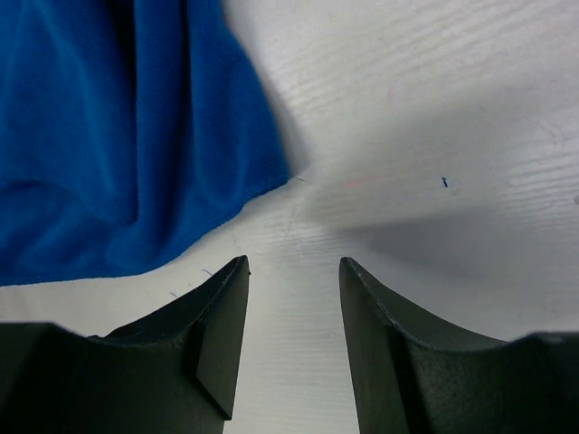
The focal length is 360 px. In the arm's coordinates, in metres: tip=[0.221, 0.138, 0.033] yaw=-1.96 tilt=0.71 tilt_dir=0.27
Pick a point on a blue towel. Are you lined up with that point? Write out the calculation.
Blue towel: at (139, 140)
Spot straight below the gripper: (317, 245)
Error right in the picture: about -0.082 m
Error up in the picture: about 0.047 m
Picture right, in the arm's axes = (cos(yaw), sin(yaw)) = (cos(-1.96), sin(-1.96)) = (-0.379, -0.925)
Picture up, in the arm's axes = (-sin(yaw), cos(yaw)) = (0.925, -0.379)
Move = error right * picture right + error up * picture up = -0.082 * (-0.379, -0.925) + 0.047 * (0.925, -0.379) = (0.075, 0.058) m
Target = tip + move = (0.221, 0.138) + (0.075, 0.058) = (0.296, 0.196) m
Length of the move = sqrt(0.075^2 + 0.058^2) = 0.095 m
Lined up (within 0.02 m)? 0.095 >= 0.02, so no
